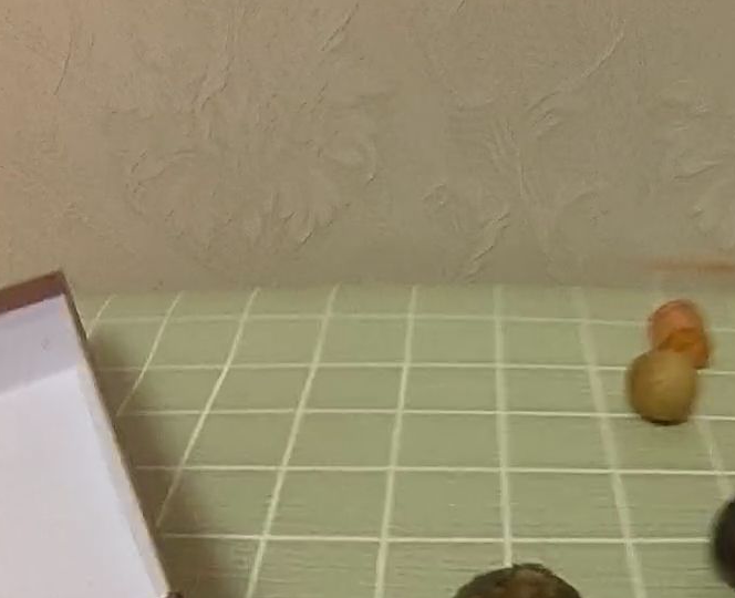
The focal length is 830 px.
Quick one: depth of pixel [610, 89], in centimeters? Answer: The camera is 37.3 cm from pixel [610, 89].
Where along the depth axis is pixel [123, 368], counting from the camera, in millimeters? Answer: Somewhere near 352 mm.
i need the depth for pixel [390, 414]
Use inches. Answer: Roughly 12.0 in from the viewpoint.
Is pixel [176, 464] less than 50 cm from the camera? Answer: yes
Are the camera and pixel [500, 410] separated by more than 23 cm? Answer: yes
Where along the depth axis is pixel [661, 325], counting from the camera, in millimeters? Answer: Close to 325 mm.
